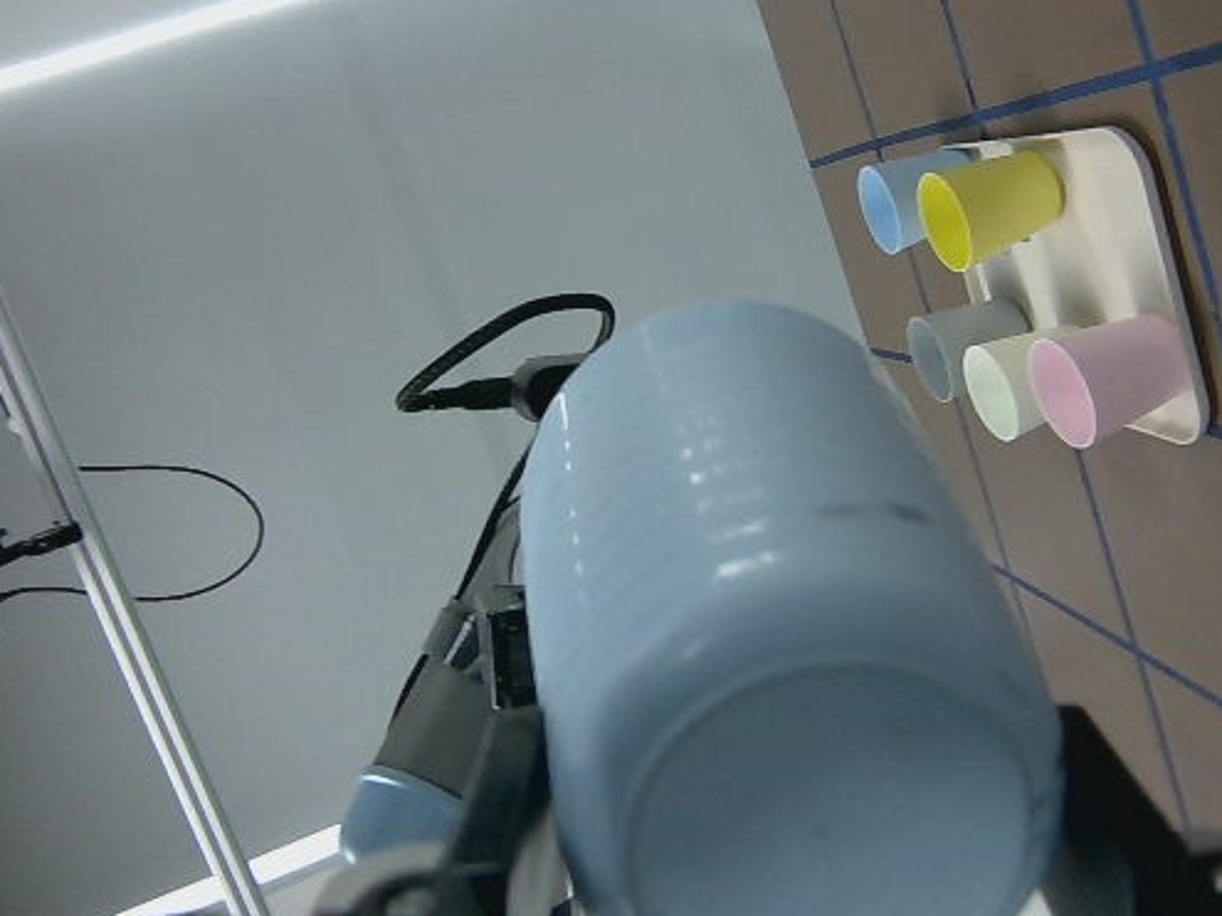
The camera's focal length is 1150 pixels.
<question>How long is the yellow cup seen at (986, 203), measured along its longest visible side?
1. 0.104m
2. 0.017m
3. 0.056m
4. 0.031m</question>
<answer>1</answer>
<question>Please work out how wide the yellow cup seen at (986, 203) is.
1. 0.067m
2. 0.036m</question>
<answer>1</answer>
